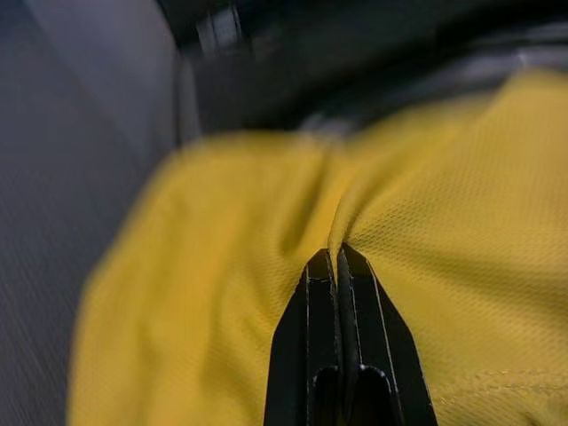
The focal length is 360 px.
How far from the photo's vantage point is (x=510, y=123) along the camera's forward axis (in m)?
0.123

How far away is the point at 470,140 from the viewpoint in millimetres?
121

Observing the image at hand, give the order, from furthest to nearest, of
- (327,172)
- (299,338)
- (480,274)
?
(327,172) > (480,274) > (299,338)

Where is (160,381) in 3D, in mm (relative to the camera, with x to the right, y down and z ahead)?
(-40, 53, 113)

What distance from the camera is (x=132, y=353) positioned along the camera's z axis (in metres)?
0.123

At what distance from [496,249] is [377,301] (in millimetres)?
45

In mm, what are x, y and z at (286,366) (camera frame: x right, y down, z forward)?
(0, 30, 70)

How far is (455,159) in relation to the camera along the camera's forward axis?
0.388 feet

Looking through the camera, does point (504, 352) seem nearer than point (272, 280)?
Yes

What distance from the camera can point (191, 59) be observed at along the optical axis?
0.346 meters

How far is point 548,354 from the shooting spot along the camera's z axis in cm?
8.6

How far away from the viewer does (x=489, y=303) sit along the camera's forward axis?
0.319 feet

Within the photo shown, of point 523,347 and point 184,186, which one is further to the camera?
point 184,186

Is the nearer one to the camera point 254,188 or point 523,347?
point 523,347

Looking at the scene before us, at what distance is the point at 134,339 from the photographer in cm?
12.6

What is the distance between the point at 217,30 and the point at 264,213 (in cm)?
28.5

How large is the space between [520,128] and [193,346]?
0.131 meters

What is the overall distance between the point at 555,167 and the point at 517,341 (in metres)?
0.059

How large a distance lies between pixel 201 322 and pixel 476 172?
0.102 meters

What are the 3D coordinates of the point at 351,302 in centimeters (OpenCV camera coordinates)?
(1.4, 2.0, 8.1)

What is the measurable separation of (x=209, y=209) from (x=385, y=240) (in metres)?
0.081

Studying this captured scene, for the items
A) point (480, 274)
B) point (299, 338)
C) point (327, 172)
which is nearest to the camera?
point (299, 338)

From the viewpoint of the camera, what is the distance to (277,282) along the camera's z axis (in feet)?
0.370
